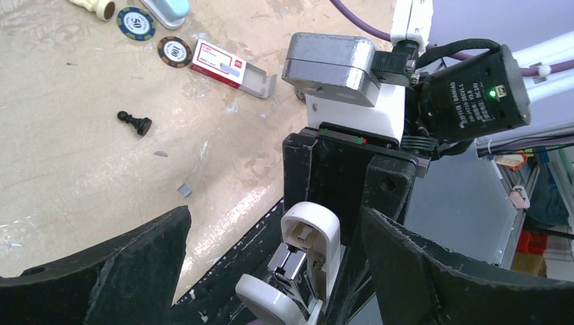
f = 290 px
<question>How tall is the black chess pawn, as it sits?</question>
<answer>0.019 m</answer>
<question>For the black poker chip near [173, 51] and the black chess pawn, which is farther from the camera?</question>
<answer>The black poker chip</answer>
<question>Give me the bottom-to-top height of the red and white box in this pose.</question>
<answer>0.016 m</answer>
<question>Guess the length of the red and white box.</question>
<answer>0.118 m</answer>
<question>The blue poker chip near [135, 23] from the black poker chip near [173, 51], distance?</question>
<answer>0.048 m</answer>
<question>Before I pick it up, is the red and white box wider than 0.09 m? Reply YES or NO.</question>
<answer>NO</answer>
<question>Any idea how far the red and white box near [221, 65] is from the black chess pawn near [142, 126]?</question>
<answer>0.129 m</answer>
